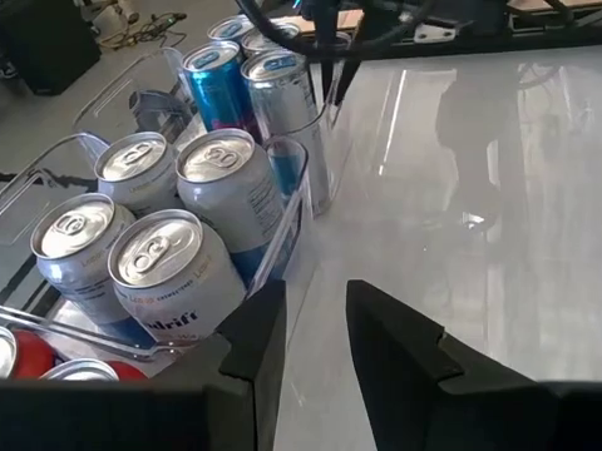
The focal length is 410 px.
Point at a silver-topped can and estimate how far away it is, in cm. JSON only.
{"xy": [136, 169], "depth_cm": 27.6}
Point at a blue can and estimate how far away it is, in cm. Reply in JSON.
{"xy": [211, 63], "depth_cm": 34.0}
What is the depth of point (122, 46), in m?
3.548
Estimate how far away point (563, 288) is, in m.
0.281
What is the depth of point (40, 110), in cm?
301.9
